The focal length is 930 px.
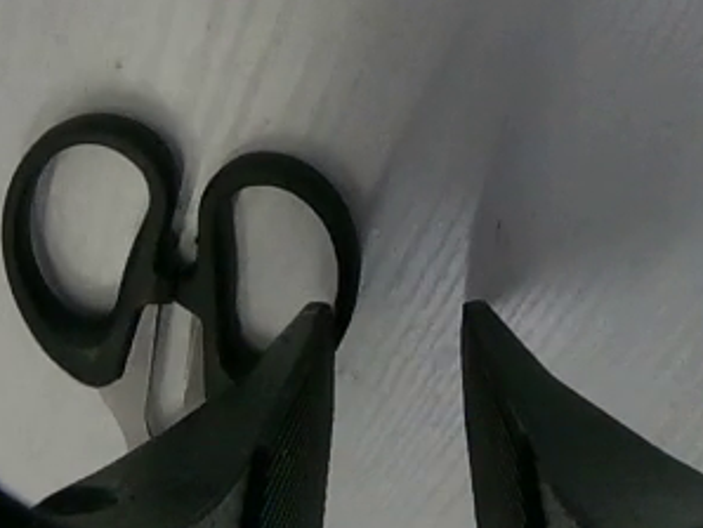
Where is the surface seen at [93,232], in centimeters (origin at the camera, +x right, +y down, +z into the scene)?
(-4.3, -0.6, 15.8)

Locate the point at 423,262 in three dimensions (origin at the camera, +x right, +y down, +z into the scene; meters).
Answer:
(0.012, 0.000, 0.151)

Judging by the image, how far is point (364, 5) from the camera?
130mm

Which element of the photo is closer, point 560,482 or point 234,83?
point 560,482

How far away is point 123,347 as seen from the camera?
0.540 feet

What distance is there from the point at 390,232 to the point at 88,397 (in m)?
0.07

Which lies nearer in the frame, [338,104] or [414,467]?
[338,104]

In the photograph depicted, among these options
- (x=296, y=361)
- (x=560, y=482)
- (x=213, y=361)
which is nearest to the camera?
(x=560, y=482)

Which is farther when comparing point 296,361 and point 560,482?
point 296,361

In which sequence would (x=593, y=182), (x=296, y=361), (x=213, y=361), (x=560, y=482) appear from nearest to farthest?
(x=560, y=482) < (x=296, y=361) < (x=593, y=182) < (x=213, y=361)

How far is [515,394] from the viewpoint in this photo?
10.3cm

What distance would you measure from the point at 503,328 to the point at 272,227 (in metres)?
0.04

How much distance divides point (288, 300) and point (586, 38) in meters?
0.07

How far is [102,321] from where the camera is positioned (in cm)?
16.6

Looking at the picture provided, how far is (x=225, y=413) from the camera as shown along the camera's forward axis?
10.2 cm

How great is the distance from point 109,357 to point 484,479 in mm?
77

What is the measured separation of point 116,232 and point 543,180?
0.233ft

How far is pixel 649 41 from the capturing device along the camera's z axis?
12.6 centimetres

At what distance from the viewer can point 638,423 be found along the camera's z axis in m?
0.16

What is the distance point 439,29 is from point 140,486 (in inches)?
3.05

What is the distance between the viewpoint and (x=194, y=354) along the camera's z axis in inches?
6.61

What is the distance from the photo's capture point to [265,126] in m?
0.14

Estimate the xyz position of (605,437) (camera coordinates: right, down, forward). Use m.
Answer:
(0.025, 0.017, 0.092)
